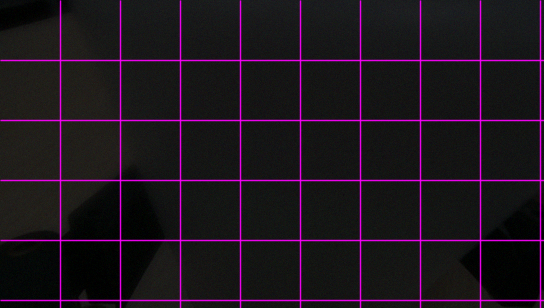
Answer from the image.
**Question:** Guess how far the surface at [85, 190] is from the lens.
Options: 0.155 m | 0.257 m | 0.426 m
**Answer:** 0.155 m

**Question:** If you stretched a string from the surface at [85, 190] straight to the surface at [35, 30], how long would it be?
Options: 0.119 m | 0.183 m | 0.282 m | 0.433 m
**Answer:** 0.282 m

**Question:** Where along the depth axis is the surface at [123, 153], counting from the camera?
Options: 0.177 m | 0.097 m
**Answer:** 0.177 m

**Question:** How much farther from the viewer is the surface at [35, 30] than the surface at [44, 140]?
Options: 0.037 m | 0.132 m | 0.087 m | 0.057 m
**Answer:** 0.132 m

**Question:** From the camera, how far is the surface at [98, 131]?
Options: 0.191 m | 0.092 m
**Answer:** 0.191 m

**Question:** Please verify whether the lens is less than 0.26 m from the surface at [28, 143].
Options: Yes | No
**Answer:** Yes

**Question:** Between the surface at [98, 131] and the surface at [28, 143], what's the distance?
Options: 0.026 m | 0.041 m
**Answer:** 0.041 m

